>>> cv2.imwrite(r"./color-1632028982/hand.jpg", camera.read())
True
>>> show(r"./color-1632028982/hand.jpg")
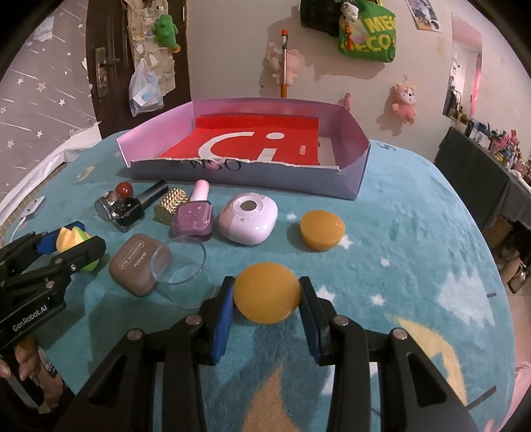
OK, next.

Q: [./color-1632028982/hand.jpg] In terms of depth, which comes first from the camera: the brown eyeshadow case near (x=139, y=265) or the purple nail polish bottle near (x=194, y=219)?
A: The brown eyeshadow case
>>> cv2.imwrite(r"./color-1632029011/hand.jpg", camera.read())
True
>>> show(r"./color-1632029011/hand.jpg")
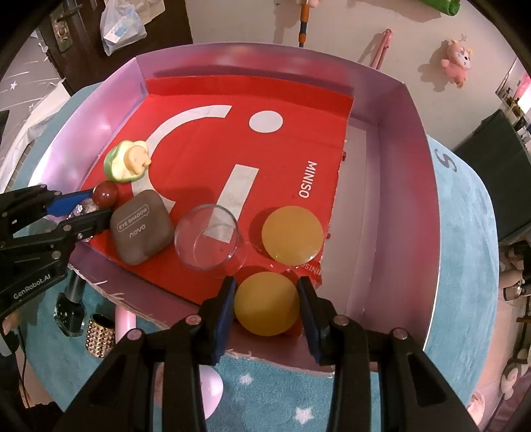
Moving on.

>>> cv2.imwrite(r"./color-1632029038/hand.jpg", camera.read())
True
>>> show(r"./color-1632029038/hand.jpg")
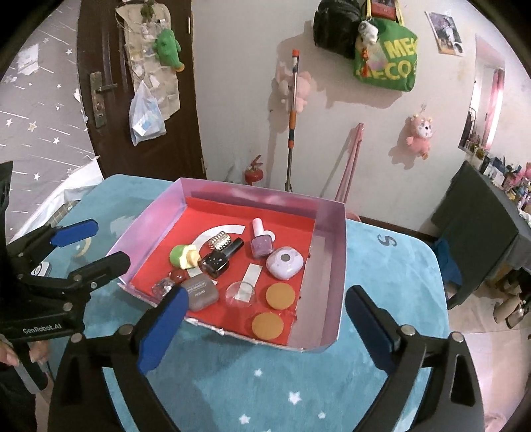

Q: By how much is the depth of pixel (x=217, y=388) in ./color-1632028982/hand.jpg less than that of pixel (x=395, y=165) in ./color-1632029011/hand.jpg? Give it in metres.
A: 0.044 m
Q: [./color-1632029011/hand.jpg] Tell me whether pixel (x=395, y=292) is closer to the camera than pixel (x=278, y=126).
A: Yes
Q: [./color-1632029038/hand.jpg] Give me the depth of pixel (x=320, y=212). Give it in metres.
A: Approx. 0.337 m
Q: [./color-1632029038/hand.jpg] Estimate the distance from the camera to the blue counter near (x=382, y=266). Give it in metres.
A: Approx. 0.306 m
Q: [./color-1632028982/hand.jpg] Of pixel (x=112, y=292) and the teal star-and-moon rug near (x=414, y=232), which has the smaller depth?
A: Pixel (x=112, y=292)
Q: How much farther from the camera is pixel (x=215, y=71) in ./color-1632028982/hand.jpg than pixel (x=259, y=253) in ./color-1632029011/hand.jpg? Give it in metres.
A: 0.877 m
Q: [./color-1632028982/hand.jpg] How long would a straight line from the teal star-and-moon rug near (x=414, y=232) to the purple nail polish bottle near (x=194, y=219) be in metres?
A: Approx. 0.220 m
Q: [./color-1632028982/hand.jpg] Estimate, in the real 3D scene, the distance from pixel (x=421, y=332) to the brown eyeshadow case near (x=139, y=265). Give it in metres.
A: Approx. 0.215 m
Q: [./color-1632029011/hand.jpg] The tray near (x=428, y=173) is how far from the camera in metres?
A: Approx. 0.088 m
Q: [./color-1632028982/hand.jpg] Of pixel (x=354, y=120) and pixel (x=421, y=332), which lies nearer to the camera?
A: Pixel (x=421, y=332)
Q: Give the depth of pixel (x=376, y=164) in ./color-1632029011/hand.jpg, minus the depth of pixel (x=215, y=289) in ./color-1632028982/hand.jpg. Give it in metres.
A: 0.025 m
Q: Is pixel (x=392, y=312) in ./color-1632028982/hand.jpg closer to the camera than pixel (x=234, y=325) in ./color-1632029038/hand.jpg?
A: Yes
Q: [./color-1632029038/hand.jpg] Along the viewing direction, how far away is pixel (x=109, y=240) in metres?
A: Approx. 0.340 m
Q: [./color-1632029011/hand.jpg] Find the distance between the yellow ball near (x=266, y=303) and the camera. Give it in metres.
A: Approx. 0.108 m
